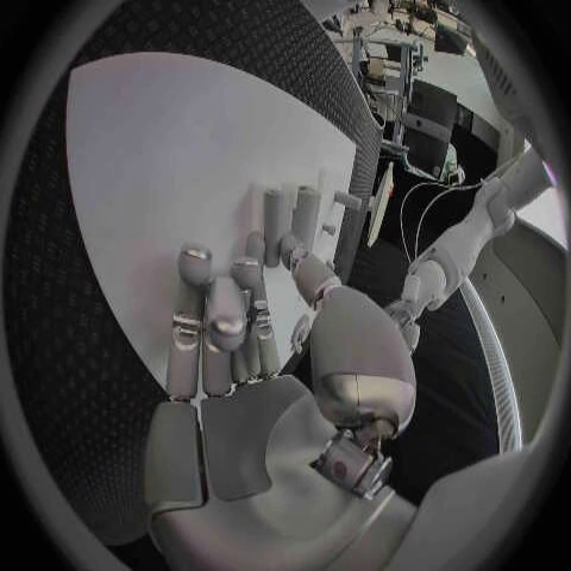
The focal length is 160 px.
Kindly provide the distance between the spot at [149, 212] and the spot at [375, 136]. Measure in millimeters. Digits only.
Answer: 608
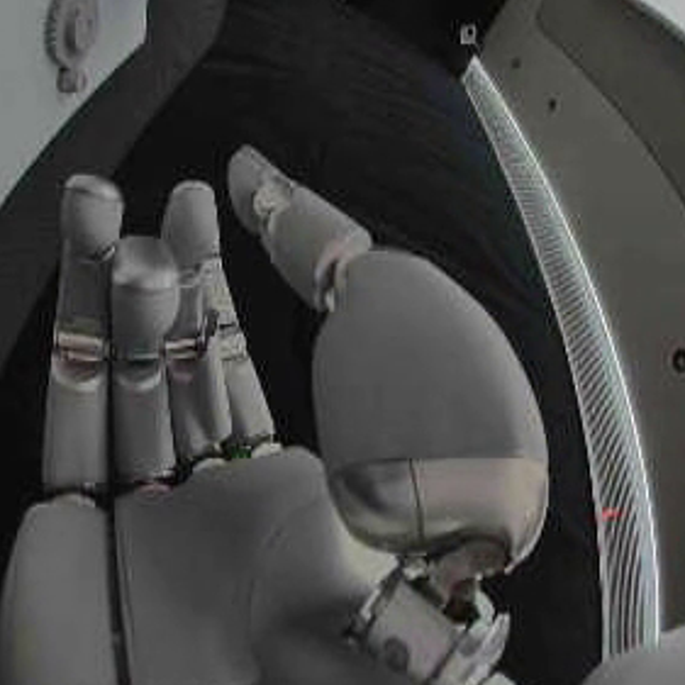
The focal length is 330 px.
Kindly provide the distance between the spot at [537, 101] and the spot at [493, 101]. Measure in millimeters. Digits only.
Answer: 467
